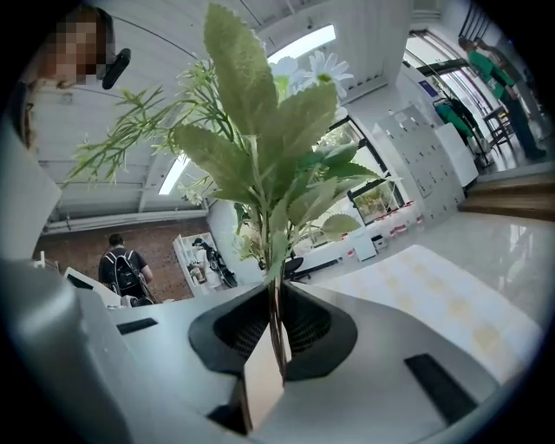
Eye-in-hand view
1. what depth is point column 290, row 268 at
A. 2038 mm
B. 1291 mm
A
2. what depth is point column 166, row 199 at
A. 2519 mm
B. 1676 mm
A
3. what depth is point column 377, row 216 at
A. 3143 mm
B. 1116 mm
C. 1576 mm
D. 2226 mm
D
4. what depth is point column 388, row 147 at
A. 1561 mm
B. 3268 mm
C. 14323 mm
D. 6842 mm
A
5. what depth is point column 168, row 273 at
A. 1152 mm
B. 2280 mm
B
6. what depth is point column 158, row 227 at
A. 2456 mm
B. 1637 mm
A
